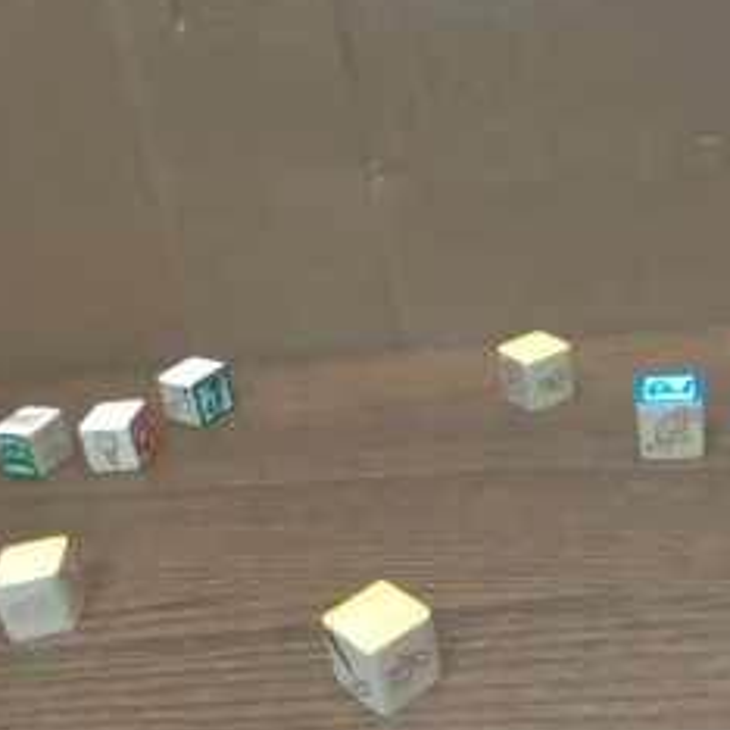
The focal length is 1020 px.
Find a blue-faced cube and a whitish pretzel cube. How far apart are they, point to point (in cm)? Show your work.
Blue-faced cube: pixel (672, 391), depth ~ 46.6 cm
Whitish pretzel cube: pixel (379, 622), depth ~ 35.8 cm
Gap across the image ~ 15.8 cm
Depth gap = 46.6 - 35.8 = 10.8 cm
Distance = sqrt(gap across the image**2 + depth gap**2) = sqrt(15.8**2 + 10.8**2) = 19.1 cm
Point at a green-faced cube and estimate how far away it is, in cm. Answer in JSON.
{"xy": [32, 438], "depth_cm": 56.7}
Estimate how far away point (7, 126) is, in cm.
65.2
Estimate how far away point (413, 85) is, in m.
0.573
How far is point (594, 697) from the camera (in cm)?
34.7
